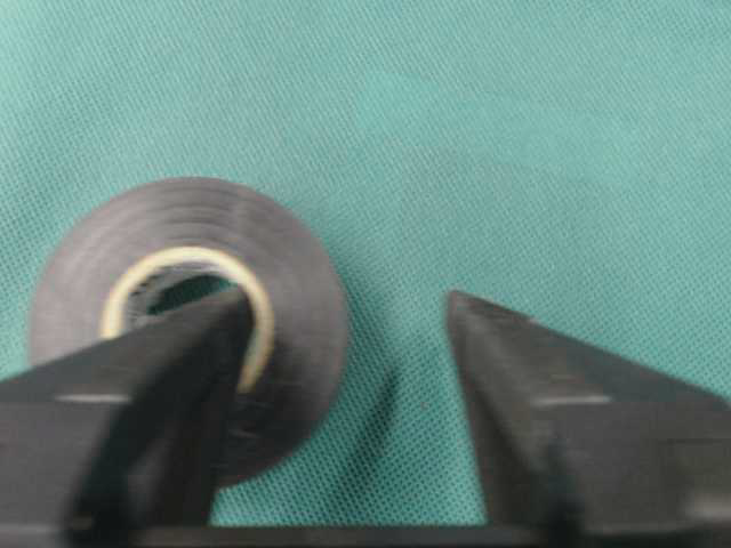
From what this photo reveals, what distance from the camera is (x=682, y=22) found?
0.617 feet

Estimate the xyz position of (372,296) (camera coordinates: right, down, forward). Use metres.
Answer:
(0.003, 0.003, 0.175)

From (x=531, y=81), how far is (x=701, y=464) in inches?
5.02

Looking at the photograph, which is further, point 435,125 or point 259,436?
point 435,125

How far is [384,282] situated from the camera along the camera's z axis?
17.6 centimetres

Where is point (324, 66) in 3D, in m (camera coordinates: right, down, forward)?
(-0.009, -0.054, 0.184)

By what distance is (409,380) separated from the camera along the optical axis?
6.75 inches

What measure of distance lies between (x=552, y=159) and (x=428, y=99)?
0.03 metres

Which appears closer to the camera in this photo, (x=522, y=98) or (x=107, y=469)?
(x=107, y=469)

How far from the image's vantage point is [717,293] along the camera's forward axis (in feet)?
0.58

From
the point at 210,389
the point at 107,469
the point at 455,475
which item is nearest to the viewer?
the point at 107,469

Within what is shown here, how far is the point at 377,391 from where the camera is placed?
6.75 inches

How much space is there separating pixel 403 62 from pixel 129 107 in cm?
6.8

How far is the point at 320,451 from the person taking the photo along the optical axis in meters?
0.17

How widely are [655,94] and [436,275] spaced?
7.2 cm

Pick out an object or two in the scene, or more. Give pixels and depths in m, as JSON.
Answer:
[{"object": "black tape", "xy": [303, 297], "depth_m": 0.143}]

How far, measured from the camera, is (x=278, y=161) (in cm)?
18.0

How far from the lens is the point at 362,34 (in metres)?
0.19
